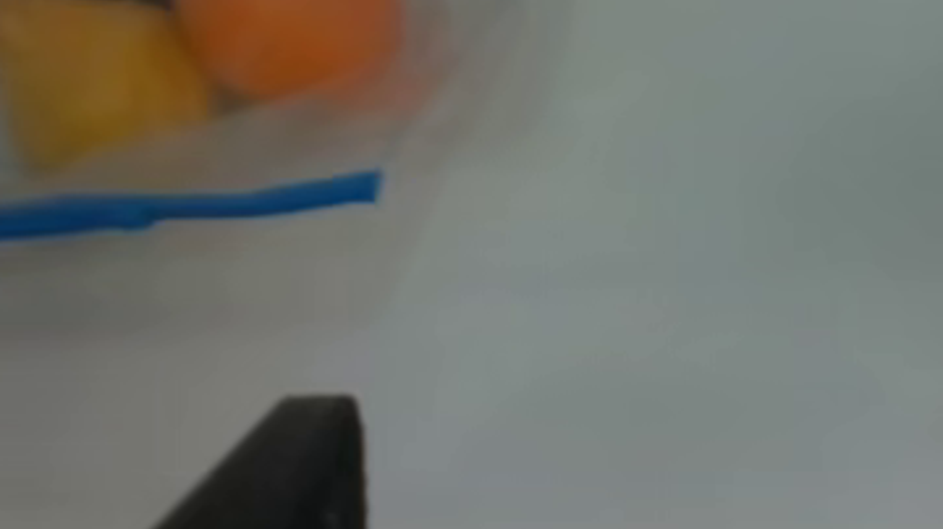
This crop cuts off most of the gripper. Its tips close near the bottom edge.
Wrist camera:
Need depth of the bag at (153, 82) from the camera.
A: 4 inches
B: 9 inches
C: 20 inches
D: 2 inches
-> C
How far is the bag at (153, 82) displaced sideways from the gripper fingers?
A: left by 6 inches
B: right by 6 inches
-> A
